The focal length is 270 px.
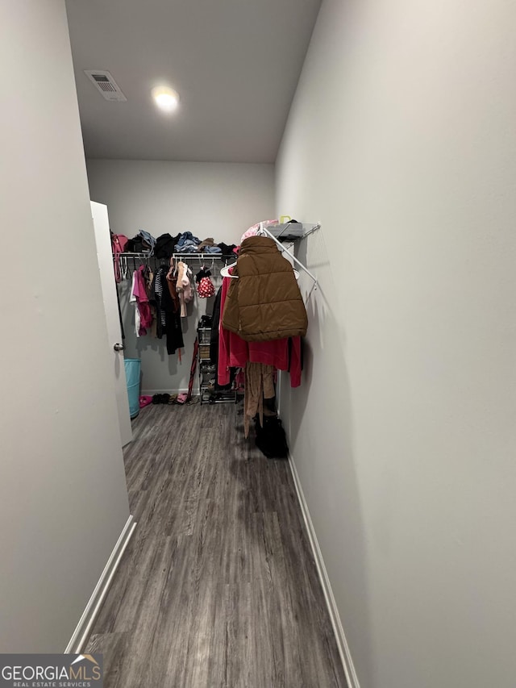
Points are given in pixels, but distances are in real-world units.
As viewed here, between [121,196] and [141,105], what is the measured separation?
1.39 meters

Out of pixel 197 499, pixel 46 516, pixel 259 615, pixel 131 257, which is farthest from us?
pixel 131 257

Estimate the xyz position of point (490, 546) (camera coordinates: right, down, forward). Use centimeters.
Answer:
(40, 35, 47)

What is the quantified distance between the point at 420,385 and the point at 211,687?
1.39 meters

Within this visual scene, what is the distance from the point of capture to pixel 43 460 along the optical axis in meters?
1.00

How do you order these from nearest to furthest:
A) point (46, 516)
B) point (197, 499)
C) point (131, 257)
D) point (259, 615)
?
point (46, 516) → point (259, 615) → point (197, 499) → point (131, 257)

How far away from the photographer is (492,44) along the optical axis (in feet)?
1.47

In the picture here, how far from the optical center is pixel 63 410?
112 centimetres

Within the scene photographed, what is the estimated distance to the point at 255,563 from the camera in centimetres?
151

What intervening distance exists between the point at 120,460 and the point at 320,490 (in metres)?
1.16

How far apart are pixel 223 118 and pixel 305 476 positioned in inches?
119

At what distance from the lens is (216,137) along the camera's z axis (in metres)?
2.77

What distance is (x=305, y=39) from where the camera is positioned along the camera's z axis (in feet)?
5.32

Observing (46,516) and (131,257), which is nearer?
(46,516)

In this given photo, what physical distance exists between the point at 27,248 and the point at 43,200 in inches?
9.4

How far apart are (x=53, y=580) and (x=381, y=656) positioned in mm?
1165

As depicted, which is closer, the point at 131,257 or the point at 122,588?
the point at 122,588

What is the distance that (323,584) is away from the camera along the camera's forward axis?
136cm

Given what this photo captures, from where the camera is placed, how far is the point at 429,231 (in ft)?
1.99

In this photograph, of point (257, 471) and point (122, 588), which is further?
point (257, 471)

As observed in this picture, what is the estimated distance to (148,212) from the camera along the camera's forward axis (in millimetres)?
3449

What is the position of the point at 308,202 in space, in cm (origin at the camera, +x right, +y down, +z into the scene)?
(31, -86, 167)

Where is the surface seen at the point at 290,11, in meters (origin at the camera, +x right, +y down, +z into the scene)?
(0.17, -1.76, 1.45)
